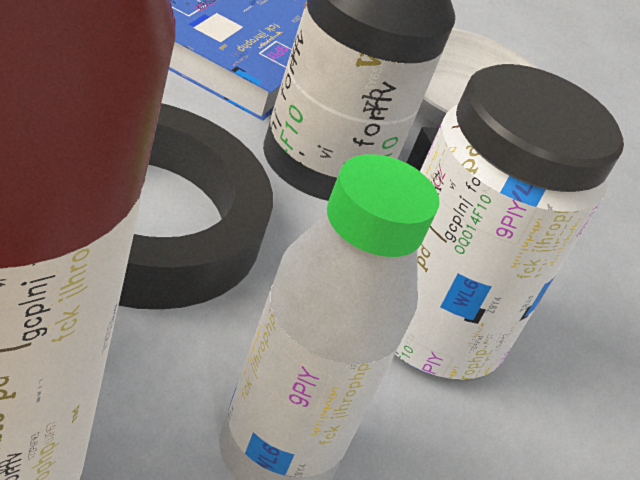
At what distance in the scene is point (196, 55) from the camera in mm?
510

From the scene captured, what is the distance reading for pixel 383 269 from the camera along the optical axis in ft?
0.920

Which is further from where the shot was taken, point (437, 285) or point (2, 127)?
point (437, 285)

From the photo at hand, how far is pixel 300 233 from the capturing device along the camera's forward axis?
1.483ft

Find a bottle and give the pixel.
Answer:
(330, 325)

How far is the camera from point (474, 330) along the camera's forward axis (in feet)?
1.256

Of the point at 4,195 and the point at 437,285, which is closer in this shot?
the point at 4,195

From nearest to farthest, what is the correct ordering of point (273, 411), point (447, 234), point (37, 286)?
1. point (37, 286)
2. point (273, 411)
3. point (447, 234)

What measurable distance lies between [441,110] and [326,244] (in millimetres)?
255

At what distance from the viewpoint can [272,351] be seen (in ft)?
1.002

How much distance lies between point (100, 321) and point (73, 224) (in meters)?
0.041

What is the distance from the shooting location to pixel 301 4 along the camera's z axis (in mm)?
577

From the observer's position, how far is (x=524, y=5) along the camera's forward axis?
712mm

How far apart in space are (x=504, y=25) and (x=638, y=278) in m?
0.246

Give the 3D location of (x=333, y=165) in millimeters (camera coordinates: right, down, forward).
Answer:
(6, -35, 462)

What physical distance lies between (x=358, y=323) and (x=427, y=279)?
0.316ft

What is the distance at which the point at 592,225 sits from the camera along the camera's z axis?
52.6cm

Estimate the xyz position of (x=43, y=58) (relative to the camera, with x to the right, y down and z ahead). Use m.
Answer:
(-0.045, -0.030, 0.160)
